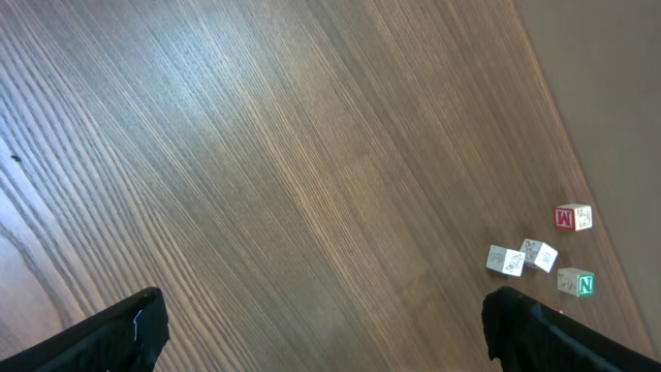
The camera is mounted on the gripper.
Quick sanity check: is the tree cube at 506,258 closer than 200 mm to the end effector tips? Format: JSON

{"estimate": false}

